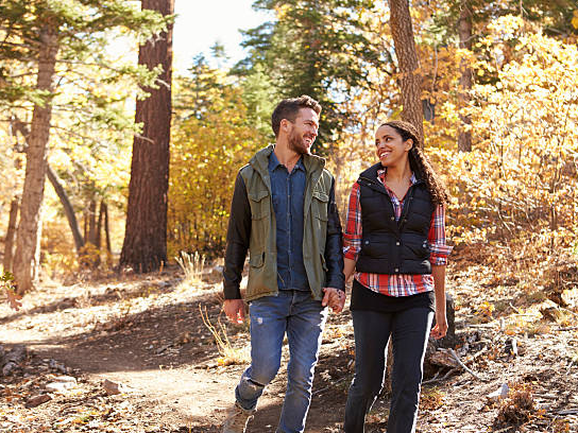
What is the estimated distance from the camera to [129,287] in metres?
11.3

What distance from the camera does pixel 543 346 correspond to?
5.16 meters

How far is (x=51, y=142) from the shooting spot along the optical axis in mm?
17842

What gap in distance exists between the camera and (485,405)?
14.1 feet

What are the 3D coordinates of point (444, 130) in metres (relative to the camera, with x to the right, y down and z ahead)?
(2.74, -1.52, 11.31)

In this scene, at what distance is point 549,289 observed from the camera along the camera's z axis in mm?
7123

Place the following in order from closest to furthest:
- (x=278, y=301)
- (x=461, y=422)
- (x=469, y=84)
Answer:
(x=278, y=301) → (x=461, y=422) → (x=469, y=84)

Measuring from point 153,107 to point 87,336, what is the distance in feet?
18.9

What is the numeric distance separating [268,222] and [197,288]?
23.8ft

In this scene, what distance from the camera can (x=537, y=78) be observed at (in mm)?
8191

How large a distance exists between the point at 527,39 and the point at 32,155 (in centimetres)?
844

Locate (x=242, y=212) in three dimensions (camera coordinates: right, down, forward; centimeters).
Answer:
(-25, -2, 353)

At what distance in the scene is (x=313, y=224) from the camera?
3485 mm

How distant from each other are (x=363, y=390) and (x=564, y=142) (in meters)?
5.83

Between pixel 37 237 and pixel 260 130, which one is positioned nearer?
pixel 37 237

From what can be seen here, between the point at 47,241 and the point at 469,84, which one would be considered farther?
the point at 47,241

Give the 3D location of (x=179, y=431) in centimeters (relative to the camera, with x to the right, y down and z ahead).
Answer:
(-81, 158, 474)

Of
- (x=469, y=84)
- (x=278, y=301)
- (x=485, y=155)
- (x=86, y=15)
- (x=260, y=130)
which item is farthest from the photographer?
(x=260, y=130)

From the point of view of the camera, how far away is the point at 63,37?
10.7 metres

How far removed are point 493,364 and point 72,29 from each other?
9.02 metres

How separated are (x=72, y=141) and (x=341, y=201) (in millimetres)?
7183

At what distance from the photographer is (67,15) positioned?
992cm

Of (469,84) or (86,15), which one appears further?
(469,84)
